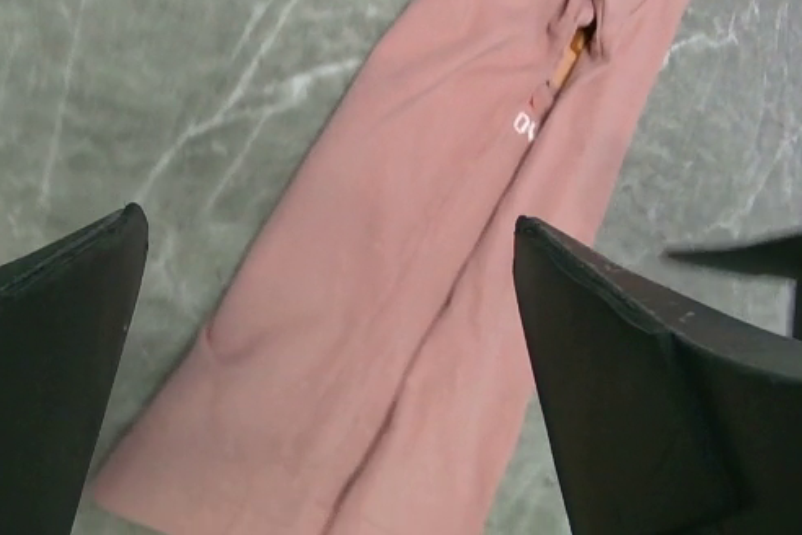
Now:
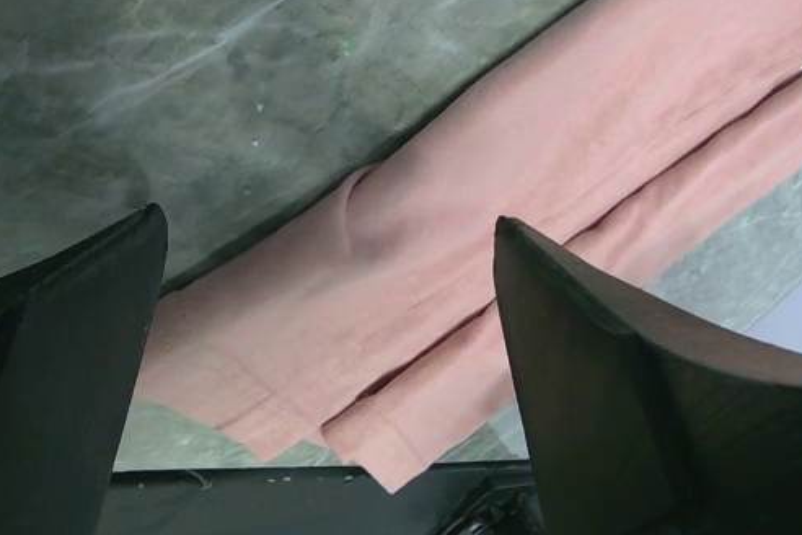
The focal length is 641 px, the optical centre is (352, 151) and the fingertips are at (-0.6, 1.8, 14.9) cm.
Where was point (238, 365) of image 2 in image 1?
[197, 482]
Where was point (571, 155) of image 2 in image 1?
[363, 257]
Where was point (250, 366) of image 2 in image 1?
[208, 482]
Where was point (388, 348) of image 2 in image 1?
[320, 446]
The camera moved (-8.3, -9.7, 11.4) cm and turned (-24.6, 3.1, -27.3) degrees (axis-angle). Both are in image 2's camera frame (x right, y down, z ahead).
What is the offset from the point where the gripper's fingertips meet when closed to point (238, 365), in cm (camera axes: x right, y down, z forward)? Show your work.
Match in image 1: (197, 482)
Lens distortion: small
Without the rotation = (197, 482) rotated by (24.6, -3.1, 27.3) degrees = (112, 89)
Disparity in y = 89 - 365 = -276 px
Pixels from centre = 89 - 151 = -62 px
Depth = (focal length * move down - pixels from centre * move ahead) / disparity = (641 * (-9.7) - (-62) * 11.4) / (-276) = (-6217.7 - (-706.8)) / (-276) = -5510.9 / (-276) = 20.0 cm
Right of the camera = (x - centre x) * depth / focal length = (238 - 352) * 20.0 / 641 = -3.6 cm
Down from the camera = (y - centre y) * depth / focal length = (365 - 151) * 20.0 / 641 = 6.7 cm
From the fingertips = (right, down, depth) - fingertips = (-3.6, 6.7, 20.0) - (-0.6, 1.8, 14.9) = (-3.0, 4.9, 5.1) cm
Is that point where the fingertips would close? no
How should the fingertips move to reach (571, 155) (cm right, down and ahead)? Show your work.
Match in image 1: (363, 257)
Lens distortion: small
Without the rotation = (363, 257) rotated by (24.6, -3.1, 27.3) degrees = (344, -28)
Disparity in x = 344 - 571 = -227 px
Pixels from centre = 344 - 352 = -8 px
Depth = (focal length * move right - pixels from centre * move ahead) / disparity = (641 * (-8.3) - (-8) * 11.4) / (-227) = (-5320.3 - (-91.2)) / (-227) = -5229.1 / (-227) = 23.0 cm
Right of the camera = (x - centre x) * depth / focal length = (571 - 352) * 23.0 / 641 = 7.9 cm
Down from the camera = (y - centre y) * depth / focal length = (155 - 151) * 23.0 / 641 = 0.1 cm
From the fingertips = (right, down, depth) - fingertips = (7.9, 0.1, 23.0) - (-0.6, 1.8, 14.9) = (8.5, -1.7, 8.1) cm
Is that point where the fingertips would close? no
